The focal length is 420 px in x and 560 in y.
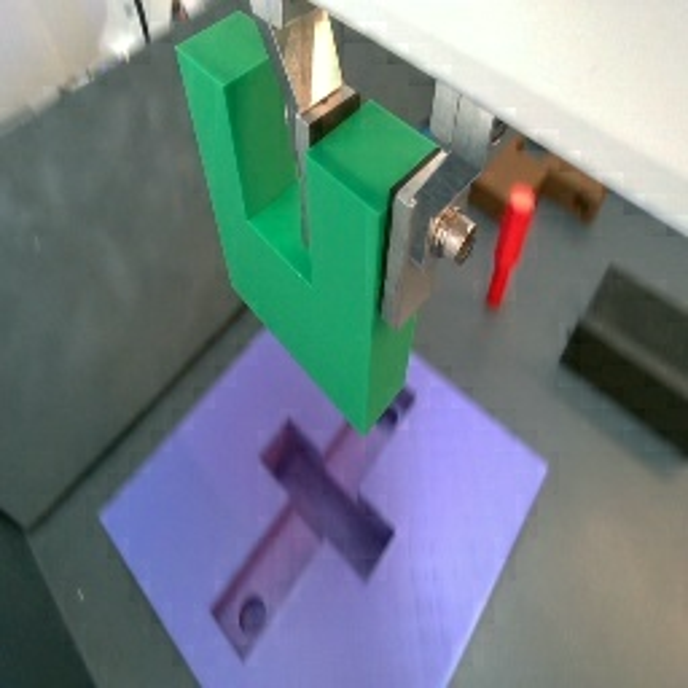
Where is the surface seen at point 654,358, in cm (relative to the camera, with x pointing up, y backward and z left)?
(-0.8, -39.2, -30.0)

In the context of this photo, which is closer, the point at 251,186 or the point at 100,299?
the point at 251,186

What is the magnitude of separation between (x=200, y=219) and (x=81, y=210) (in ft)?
0.34

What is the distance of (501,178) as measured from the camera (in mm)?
483

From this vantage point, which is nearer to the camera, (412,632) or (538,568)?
(412,632)

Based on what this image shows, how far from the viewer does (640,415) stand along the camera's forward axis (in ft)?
1.20

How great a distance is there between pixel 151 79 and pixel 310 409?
28.1 cm

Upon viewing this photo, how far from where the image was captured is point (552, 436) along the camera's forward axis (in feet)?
1.21

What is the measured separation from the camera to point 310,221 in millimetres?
148

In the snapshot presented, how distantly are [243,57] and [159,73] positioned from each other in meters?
0.29

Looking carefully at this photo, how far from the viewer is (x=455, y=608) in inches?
10.30

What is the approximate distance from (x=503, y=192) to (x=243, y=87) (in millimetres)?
391

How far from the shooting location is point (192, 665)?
25.4cm

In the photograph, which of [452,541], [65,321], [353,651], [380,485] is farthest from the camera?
[65,321]

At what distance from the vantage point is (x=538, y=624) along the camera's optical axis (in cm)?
30.3

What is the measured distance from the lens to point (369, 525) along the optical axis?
0.32 metres

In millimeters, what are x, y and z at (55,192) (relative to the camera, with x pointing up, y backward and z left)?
(99, -354, 239)

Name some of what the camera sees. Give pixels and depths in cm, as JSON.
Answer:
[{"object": "board", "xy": [455, 528], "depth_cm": 28.5}]
